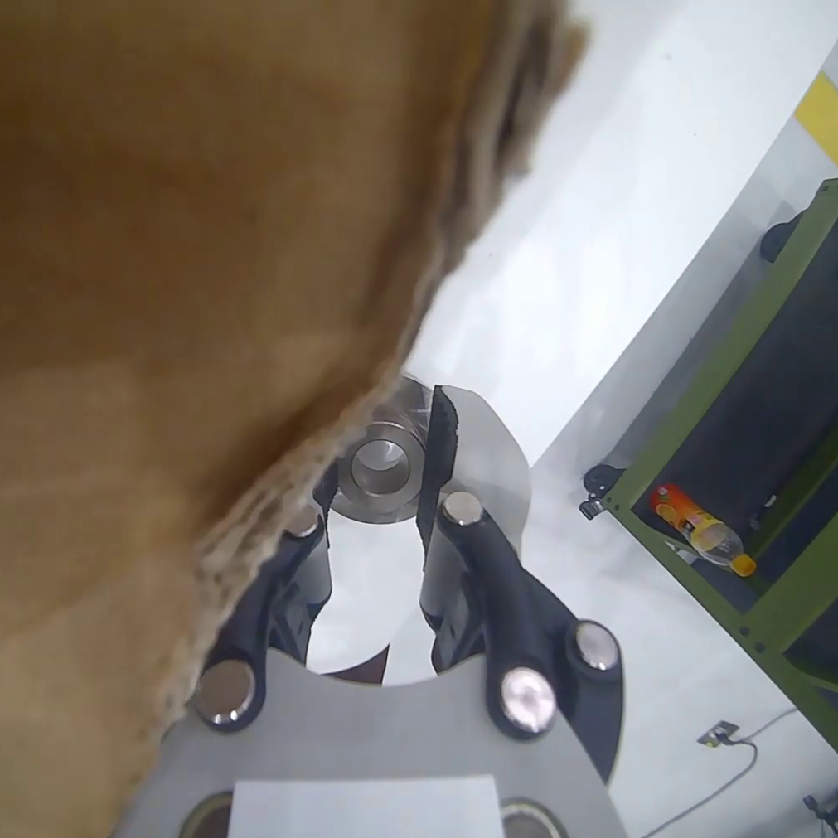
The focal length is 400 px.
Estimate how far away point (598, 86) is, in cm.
12.0
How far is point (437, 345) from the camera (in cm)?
15.0
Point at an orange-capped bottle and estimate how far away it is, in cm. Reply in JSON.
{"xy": [715, 542], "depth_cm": 63.0}
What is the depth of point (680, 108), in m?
0.122
